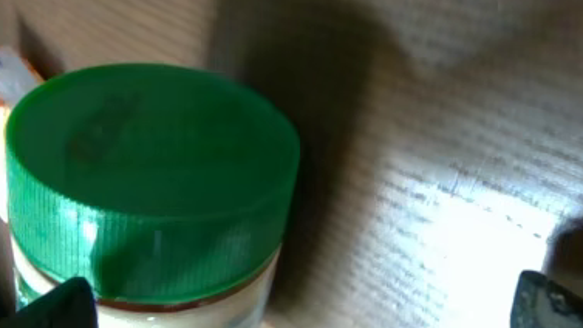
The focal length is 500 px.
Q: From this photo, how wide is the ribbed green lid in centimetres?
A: That'd be about 5.8 cm.
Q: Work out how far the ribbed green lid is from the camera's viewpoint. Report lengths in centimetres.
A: I'd estimate 10.7 cm.
